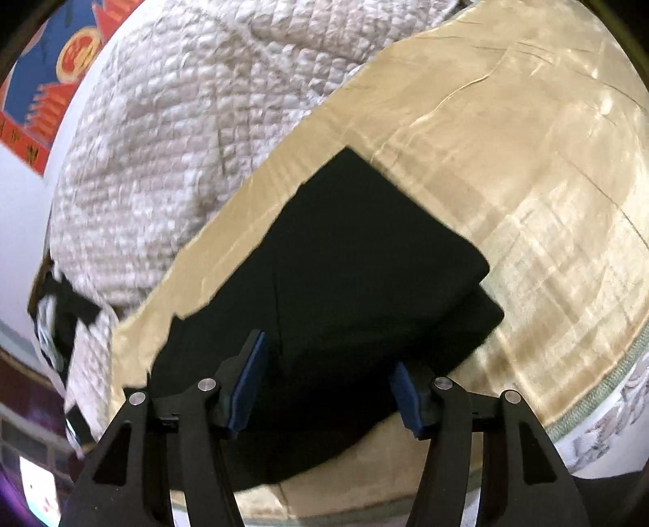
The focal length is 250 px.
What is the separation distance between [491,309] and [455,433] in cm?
5.7

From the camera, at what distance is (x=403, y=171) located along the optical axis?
15.6cm

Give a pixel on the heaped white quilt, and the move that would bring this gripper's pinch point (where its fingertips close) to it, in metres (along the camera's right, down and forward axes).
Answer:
(170, 154), offset (-0.296, -0.264, 0.251)

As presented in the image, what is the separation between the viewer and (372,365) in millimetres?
101

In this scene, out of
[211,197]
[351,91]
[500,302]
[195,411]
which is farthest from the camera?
[211,197]

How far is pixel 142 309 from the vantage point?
50.2 centimetres

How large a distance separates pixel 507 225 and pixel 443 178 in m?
0.052

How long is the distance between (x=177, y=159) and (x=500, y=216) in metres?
0.505

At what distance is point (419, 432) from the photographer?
0.200 ft

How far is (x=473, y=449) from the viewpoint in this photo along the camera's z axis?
0.226 feet

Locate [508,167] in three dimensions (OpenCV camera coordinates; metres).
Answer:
(0.103, -0.058, 0.101)

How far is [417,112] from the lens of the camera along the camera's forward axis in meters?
0.176

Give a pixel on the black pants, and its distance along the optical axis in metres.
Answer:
(349, 284), 0.129 metres

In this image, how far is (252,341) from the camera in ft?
0.356

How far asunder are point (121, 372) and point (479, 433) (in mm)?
686

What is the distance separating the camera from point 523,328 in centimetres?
7.8

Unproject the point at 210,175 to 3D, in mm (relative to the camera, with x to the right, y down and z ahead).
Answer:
(-215, -185, 419)

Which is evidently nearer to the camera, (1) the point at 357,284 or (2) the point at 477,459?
(2) the point at 477,459

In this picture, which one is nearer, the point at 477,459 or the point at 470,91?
the point at 477,459
